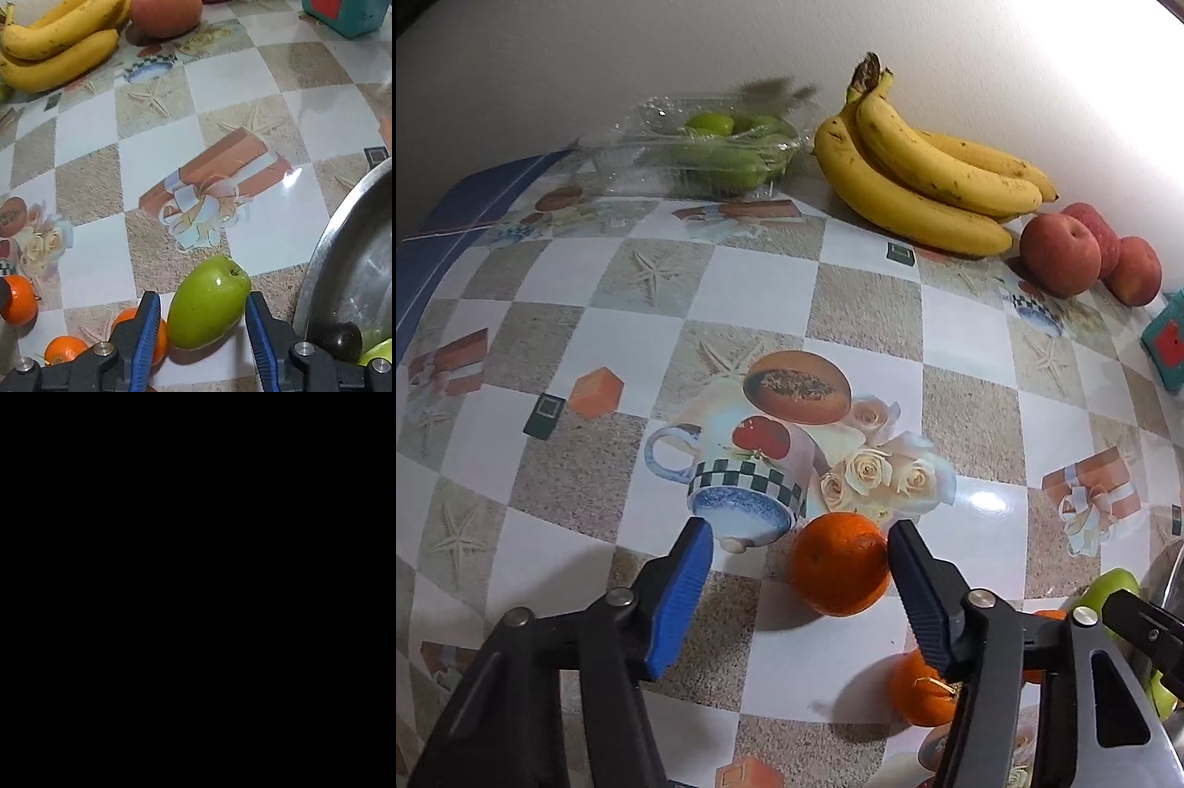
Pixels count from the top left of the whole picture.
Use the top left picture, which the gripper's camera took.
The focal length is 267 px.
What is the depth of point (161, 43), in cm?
22.2
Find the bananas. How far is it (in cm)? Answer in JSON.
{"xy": [63, 36], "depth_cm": 19.0}
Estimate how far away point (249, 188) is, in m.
0.170
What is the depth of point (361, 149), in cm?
15.7
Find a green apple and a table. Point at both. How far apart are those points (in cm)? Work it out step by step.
Green apple: pixel (208, 308), depth: about 12.9 cm
Table: pixel (158, 140), depth: about 19.3 cm
Offset across the image: about 11.2 cm
Depth offset = 19.3 - 12.9 = 6.4 cm
Straight-line distance = sqrt(offset across the image^2 + depth offset^2) = sqrt(11.2^2 + 6.4^2) = 12.9 cm
